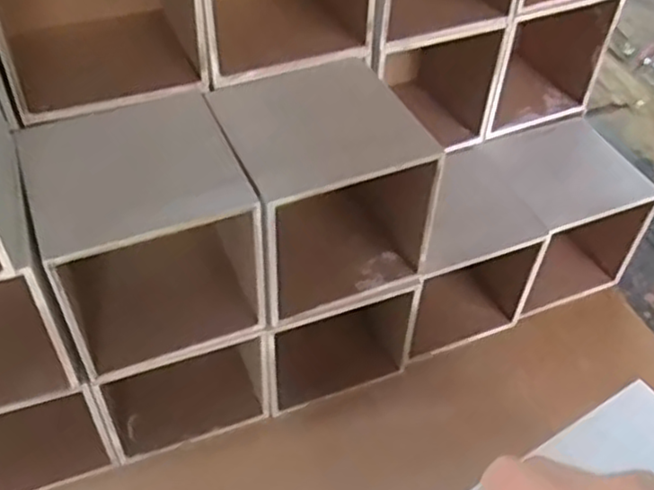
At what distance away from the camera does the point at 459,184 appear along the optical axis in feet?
1.844

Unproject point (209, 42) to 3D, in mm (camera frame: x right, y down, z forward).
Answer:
(-70, -121, 415)

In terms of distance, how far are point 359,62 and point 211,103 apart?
0.358ft

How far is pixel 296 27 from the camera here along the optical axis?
1.571 ft

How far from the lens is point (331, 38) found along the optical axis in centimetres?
47.9

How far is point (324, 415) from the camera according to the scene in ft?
1.708

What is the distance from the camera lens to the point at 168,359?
1.395 ft

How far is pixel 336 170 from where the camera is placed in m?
0.386

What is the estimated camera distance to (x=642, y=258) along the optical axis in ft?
2.218

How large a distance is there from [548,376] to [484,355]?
0.053 meters

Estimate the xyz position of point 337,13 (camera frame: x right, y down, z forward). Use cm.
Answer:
(0.7, -16.8, 50.2)

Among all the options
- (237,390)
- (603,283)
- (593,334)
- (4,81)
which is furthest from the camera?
(603,283)

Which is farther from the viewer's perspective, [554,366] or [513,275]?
[513,275]

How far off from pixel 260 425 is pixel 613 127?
1.816ft

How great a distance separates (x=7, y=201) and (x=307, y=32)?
23.7 centimetres

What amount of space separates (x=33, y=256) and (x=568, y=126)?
44.8cm

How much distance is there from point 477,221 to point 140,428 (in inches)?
11.77

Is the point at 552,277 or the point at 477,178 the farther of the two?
the point at 552,277

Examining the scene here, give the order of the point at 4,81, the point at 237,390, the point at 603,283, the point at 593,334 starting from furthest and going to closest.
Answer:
the point at 603,283, the point at 593,334, the point at 237,390, the point at 4,81

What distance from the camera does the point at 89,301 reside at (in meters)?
0.426

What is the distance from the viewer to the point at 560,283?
2.198 ft

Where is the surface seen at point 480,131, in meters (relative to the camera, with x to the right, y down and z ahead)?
(0.129, -0.096, 0.585)

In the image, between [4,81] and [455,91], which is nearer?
[4,81]
